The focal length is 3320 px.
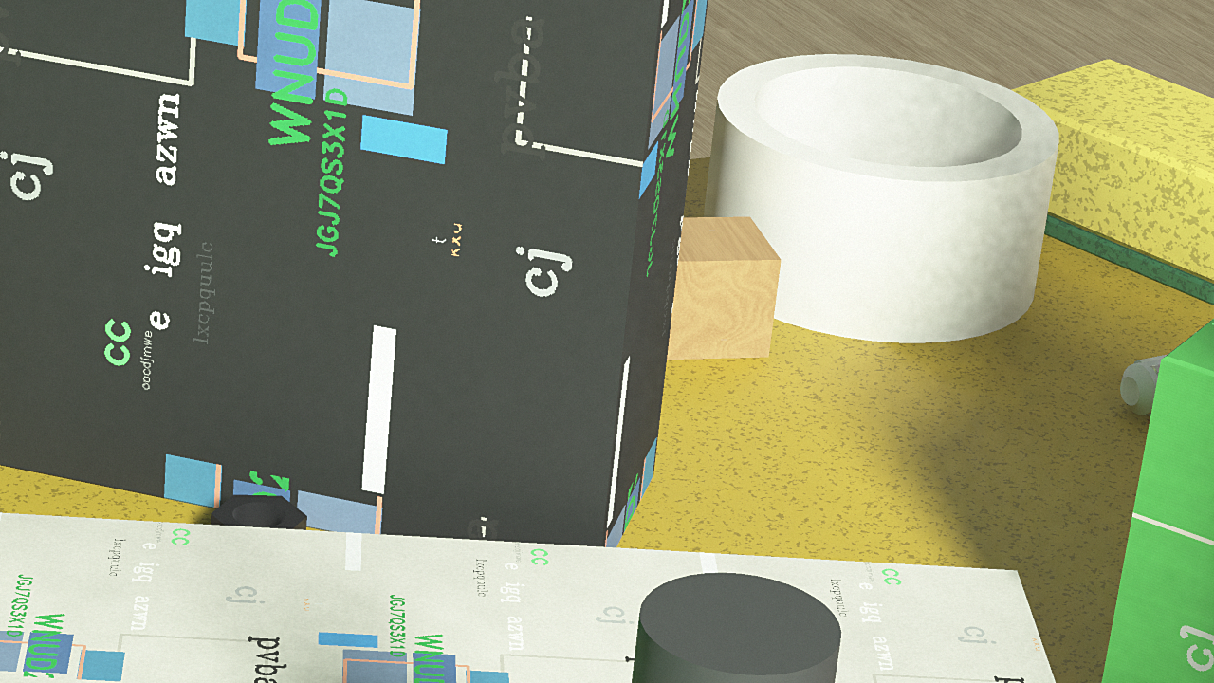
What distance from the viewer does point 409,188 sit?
29.26 inches

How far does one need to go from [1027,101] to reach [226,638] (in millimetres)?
350

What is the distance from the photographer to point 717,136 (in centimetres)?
93.1

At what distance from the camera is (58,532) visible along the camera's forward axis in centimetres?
74.0

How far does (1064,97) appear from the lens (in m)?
0.99

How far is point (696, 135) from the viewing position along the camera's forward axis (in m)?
3.46

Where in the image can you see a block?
(723, 290)

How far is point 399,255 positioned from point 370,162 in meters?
0.02

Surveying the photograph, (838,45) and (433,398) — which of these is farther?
(838,45)

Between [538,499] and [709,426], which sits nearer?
[538,499]

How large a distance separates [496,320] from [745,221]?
0.17m

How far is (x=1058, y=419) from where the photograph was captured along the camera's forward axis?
0.88 metres

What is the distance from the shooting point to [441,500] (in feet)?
2.54

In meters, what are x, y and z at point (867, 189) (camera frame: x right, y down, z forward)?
(0.070, -0.041, 0.895)

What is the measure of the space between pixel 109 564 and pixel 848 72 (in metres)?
0.33

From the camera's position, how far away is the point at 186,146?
0.75 m

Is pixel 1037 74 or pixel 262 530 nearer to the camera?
pixel 262 530

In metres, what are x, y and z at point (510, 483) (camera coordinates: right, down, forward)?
(-0.022, 0.033, 0.767)
